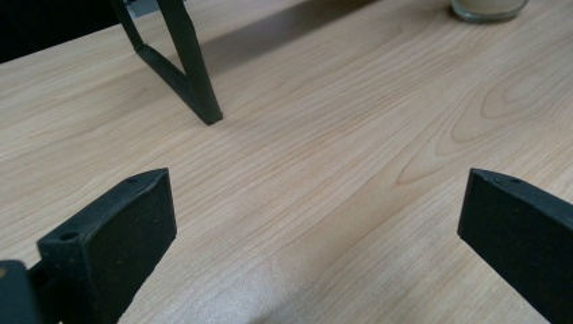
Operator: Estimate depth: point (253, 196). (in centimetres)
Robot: 11.3 cm
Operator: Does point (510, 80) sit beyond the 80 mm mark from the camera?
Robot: Yes
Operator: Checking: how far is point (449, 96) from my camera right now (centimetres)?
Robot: 13.6 cm
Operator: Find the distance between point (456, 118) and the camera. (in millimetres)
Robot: 125 mm
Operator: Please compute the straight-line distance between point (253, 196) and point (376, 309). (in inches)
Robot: 2.3 in
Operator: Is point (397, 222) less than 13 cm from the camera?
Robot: Yes
